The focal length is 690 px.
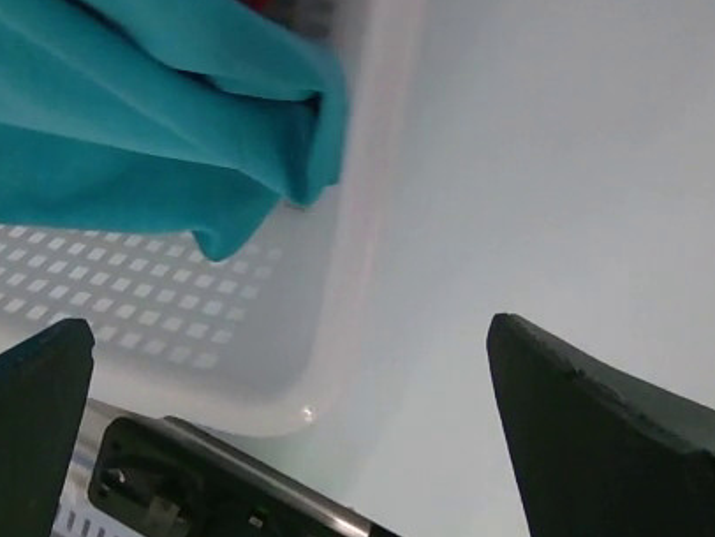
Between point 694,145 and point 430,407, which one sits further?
point 430,407

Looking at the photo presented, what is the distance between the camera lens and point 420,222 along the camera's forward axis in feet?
0.994

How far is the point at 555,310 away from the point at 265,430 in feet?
0.469

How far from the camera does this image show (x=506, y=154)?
0.931ft

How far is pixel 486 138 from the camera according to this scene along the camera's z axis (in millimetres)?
284

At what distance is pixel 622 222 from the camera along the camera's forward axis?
284mm

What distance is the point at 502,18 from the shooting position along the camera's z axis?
26.6cm

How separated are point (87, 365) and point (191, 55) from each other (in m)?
0.097

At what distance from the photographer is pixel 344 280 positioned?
0.666 ft

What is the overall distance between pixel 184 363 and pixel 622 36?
0.199 meters

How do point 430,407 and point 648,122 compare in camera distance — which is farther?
point 430,407

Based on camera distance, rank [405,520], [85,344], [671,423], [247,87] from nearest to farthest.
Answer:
[671,423] → [85,344] → [247,87] → [405,520]

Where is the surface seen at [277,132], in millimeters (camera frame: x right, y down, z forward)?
(-26, -44, 222)

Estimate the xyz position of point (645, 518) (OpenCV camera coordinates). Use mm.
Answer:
(35, 31, 89)

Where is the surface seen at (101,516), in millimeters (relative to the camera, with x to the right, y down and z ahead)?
(-161, 156, 422)

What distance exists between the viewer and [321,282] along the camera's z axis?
208 mm

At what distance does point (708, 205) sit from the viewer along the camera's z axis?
0.899ft

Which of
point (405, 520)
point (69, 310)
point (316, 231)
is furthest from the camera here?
point (405, 520)

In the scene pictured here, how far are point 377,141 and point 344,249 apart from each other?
3.3 cm

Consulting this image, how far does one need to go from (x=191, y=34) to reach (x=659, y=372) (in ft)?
0.771

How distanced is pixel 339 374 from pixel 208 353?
5.6cm

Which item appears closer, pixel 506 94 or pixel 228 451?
pixel 506 94

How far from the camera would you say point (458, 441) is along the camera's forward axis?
13.33 inches
